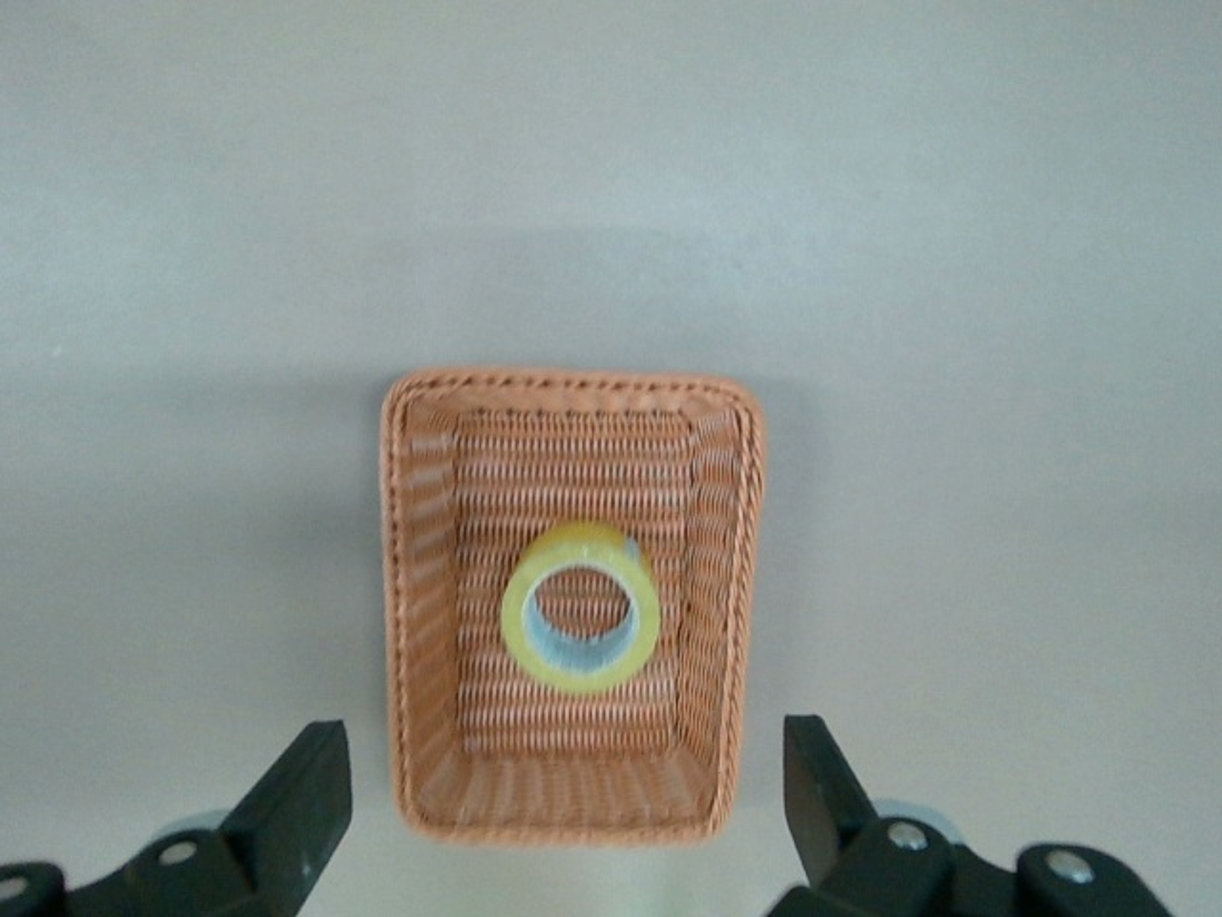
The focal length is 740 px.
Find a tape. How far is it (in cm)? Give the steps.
Location: (583, 673)
Opposite edges: (546, 685), (622, 533)
Span in the image = √((622 - 546)² + (685 - 533)²) = 170 px
Physical span ≈ 11.9 cm
Depth = focal length · physical span / span in the image = 740 · 11.9 / 170 = 51.8 cm
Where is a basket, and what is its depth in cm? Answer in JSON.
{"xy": [398, 612], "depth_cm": 48.8}
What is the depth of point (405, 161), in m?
0.477
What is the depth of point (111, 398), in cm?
50.6
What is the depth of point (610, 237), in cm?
49.0
